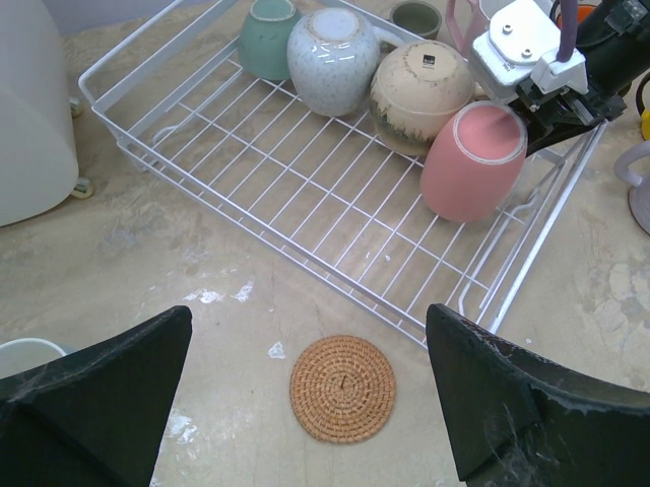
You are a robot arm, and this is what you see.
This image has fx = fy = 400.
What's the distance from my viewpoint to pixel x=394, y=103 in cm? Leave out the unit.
37

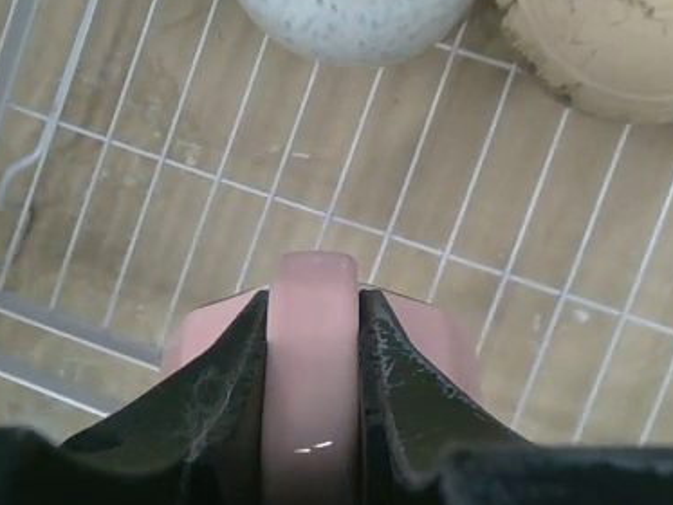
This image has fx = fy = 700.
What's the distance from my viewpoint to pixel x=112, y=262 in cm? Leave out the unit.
37

